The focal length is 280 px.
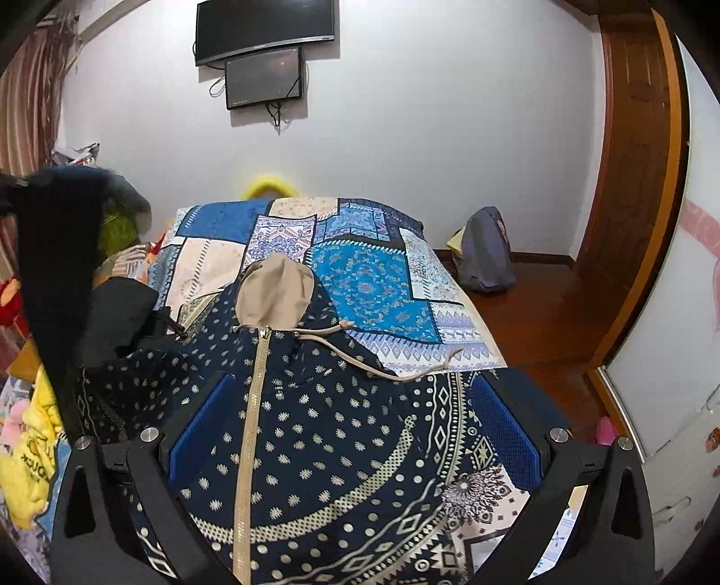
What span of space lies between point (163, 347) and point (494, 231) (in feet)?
4.930

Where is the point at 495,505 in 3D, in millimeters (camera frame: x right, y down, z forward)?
(151, 217, 198)

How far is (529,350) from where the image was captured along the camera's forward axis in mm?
1029

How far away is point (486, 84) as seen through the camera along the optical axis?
3.317 feet

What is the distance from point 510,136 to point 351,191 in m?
0.987

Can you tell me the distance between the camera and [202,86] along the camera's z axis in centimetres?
100.0

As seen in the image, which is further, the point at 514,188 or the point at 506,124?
the point at 514,188

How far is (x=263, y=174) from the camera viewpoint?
4.409ft

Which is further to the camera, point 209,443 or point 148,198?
point 148,198

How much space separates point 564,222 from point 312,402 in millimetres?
2041

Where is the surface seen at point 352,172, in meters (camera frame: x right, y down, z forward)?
(0.009, -0.663, 1.356)

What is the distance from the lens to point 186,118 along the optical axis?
43.20 inches

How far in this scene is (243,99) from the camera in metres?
1.023

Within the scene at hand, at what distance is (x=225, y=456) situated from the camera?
0.224 m

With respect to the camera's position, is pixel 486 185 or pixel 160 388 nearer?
pixel 160 388

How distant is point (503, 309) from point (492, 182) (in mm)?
737

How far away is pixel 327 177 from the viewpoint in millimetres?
1368
